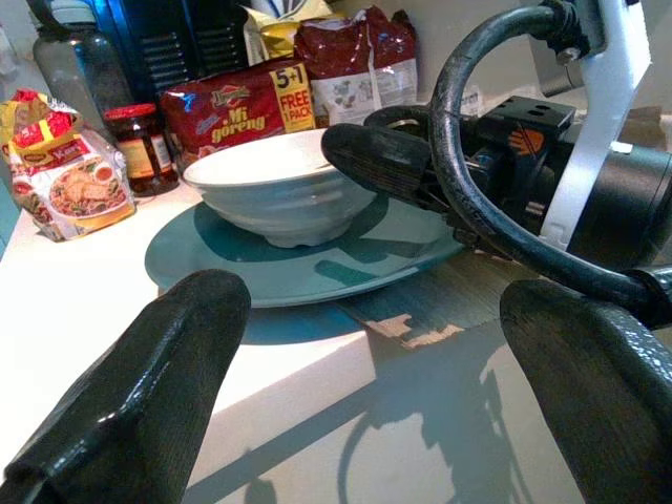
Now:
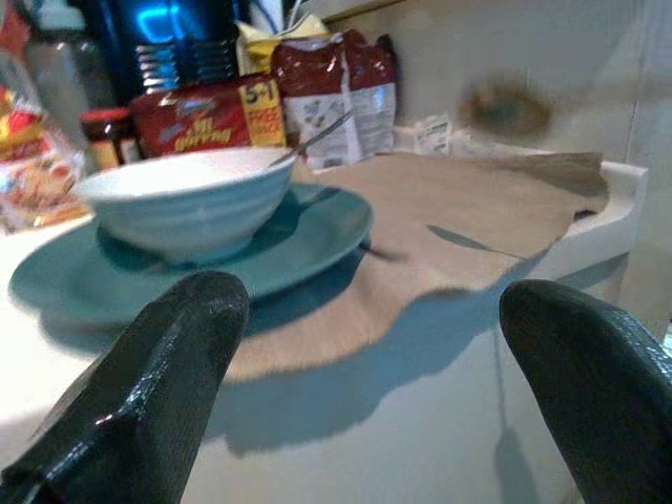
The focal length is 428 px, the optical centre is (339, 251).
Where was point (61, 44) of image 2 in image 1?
[73, 40]
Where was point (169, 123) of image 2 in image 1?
[205, 114]
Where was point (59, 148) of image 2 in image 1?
[98, 149]
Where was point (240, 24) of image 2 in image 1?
[248, 9]
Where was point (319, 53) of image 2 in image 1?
[345, 32]
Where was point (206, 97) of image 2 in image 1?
[238, 85]
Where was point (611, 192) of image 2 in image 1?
[668, 142]
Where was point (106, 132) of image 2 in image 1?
[135, 130]
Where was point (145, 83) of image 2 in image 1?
[154, 76]
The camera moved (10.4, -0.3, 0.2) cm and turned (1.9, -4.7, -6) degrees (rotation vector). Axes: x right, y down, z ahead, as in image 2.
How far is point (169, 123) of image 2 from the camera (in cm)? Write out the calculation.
Match in image 1: (205, 114)
Lens distortion: small
Without the rotation = (205, 114) rotated by (-1.9, 4.7, 6) degrees = (257, 121)
Shift in x = 257 − 169 = 88 px
Pixels from centre = 257 − 339 = -82 px
Depth = (focal length × move right − pixels from centre × move ahead) / shift = (428 × 10.4 − (-82) × 0.2) / 88 = (4451.2 − (-16.4)) / 88 = 4467.6 / 88 = 50.8 cm
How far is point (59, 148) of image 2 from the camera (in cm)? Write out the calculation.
Match in image 1: (98, 149)
Lens distortion: small
Without the rotation = (98, 149) rotated by (-1.9, 4.7, 6) degrees = (154, 146)
Shift in x = 154 − 59 = 95 px
Pixels from centre = 154 − 339 = -185 px
Depth = (focal length × move right − pixels from centre × move ahead) / shift = (428 × 10.4 − (-185) × 0.2) / 95 = (4451.2 − (-37)) / 95 = 4488.2 / 95 = 47.2 cm
